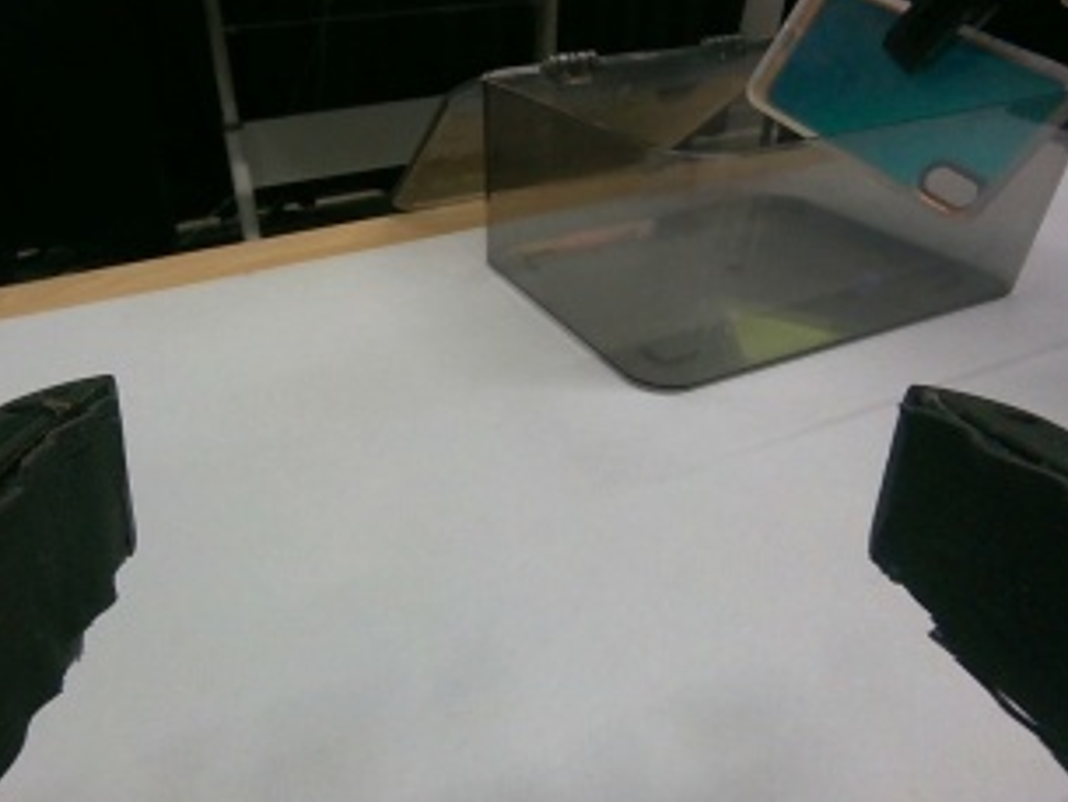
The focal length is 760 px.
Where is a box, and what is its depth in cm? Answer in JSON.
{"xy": [726, 243], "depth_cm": 27.9}
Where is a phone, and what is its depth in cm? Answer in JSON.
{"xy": [943, 124], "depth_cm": 29.2}
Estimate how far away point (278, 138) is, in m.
1.755
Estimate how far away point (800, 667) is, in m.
0.203
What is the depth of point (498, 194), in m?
0.387
